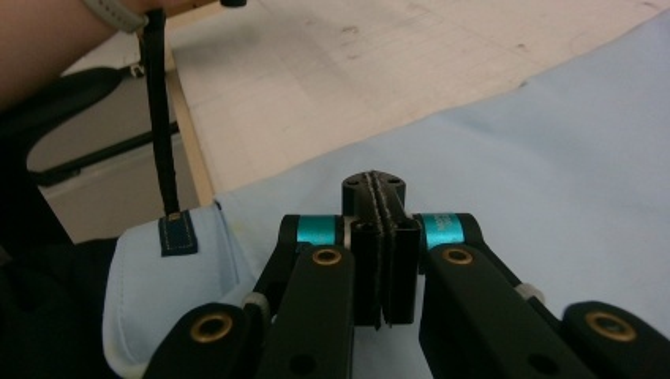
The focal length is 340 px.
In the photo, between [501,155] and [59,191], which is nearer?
[501,155]

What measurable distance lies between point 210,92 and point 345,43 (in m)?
0.130

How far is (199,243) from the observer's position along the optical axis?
181 millimetres

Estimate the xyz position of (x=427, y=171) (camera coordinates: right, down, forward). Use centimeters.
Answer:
(5.2, -1.0, 19.6)

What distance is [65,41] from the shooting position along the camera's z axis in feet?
0.940

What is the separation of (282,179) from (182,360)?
16.5 cm

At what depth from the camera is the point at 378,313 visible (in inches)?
3.36

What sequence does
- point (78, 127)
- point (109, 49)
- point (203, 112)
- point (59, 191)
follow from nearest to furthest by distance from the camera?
point (203, 112)
point (59, 191)
point (78, 127)
point (109, 49)

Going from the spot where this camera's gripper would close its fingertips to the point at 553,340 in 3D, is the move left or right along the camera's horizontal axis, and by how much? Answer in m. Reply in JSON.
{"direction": "right", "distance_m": 0.023}

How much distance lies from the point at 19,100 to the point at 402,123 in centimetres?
34.6

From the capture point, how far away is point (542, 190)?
17.0cm

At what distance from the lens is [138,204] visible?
111.0 centimetres

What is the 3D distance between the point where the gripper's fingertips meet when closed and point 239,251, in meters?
0.092

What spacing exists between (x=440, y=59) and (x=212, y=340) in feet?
0.911

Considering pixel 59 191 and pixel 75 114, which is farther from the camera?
pixel 59 191

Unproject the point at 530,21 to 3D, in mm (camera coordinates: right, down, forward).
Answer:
(169, -145, 296)

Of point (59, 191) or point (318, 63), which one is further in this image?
point (59, 191)

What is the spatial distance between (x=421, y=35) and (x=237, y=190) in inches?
8.63

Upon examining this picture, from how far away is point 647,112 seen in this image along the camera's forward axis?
19.9 centimetres

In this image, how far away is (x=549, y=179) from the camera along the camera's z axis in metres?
0.174

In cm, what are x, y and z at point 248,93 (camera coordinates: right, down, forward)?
(-7.2, -7.9, 28.5)

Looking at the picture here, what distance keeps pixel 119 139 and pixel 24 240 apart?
1.260 meters

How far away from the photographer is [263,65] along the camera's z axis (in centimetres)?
31.5

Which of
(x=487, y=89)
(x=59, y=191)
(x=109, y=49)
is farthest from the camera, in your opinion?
(x=109, y=49)

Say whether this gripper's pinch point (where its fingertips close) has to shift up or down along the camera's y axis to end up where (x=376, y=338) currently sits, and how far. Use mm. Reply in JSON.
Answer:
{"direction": "down", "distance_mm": 54}

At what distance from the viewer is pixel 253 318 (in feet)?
0.201

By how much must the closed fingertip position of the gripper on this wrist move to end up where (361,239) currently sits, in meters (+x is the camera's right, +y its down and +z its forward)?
(-0.003, 0.005, -0.032)
